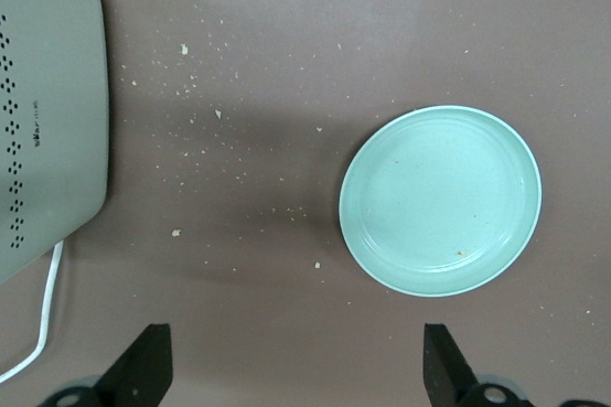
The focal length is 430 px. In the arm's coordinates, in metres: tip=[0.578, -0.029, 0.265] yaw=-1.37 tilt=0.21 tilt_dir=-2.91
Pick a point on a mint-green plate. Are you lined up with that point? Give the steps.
Mint-green plate: at (440, 196)
Going straight down, the gripper lands at: (313, 153)
Error right in the image ≈ 0.128 m
Error up in the image ≈ -0.047 m
Image right, in the arm's axes = (cos(yaw), sin(yaw)) = (cos(-1.37), sin(-1.37)) = (0.199, -0.980)
Image up, in the arm's axes = (-sin(yaw), cos(yaw)) = (0.980, 0.199)
Move = error right × image right + error up × image up = 0.128 × (0.199, -0.980) + (-0.047) × (0.980, 0.199) = (-0.021, -0.135) m
New position = tip + move = (0.578, -0.029) + (-0.021, -0.135) = (0.557, -0.164) m
Length of the move = √((-0.021)² + (-0.135)²) = 0.137 m
Lined up (within 0.02 m)? 0.137 ≥ 0.02, so no
